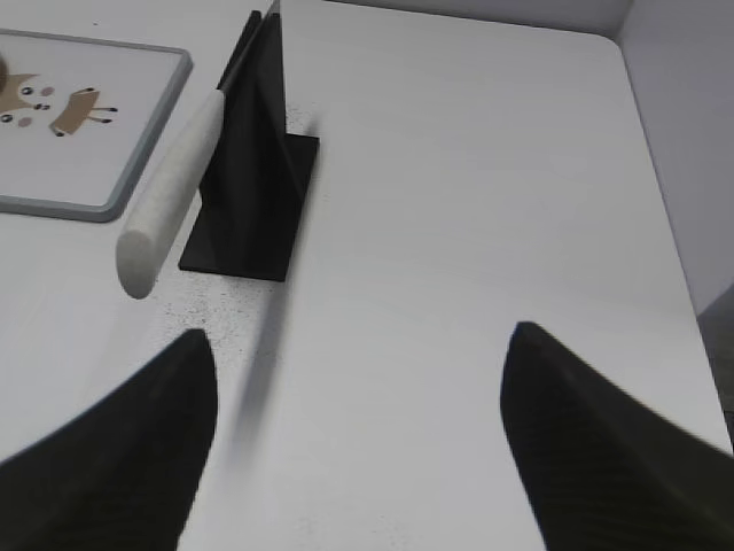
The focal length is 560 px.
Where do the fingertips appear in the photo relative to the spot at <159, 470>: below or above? above
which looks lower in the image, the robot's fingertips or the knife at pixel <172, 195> the robot's fingertips
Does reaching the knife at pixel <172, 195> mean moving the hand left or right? left
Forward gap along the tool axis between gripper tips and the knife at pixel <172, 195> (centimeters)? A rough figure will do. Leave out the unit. 15
